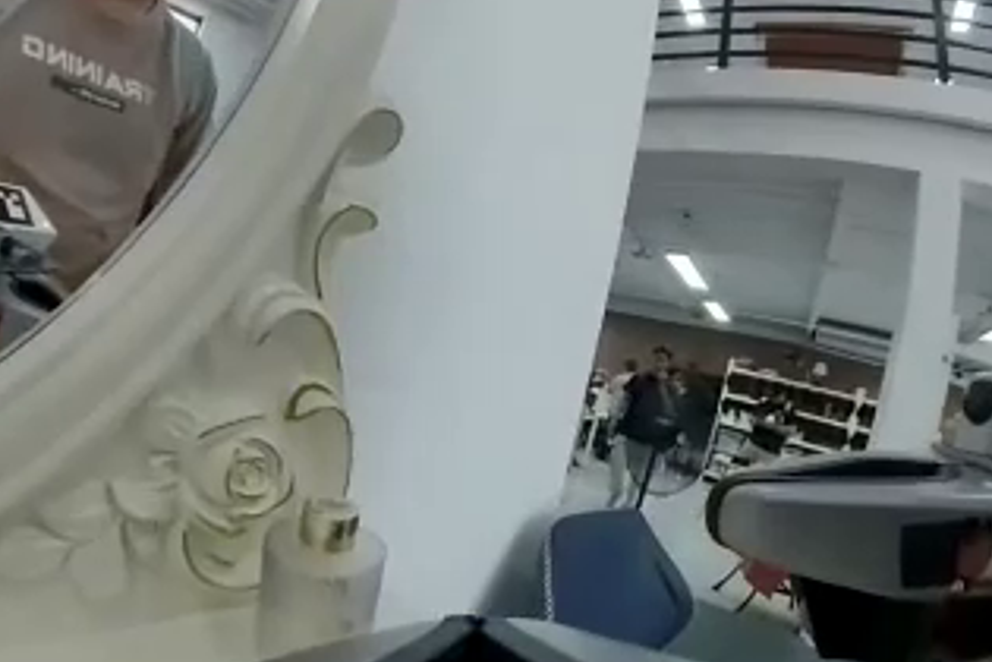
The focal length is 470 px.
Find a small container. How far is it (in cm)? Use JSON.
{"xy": [319, 572], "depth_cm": 22.5}
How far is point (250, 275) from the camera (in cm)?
22.6
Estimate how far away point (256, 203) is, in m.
0.212
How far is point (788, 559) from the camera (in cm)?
12.8
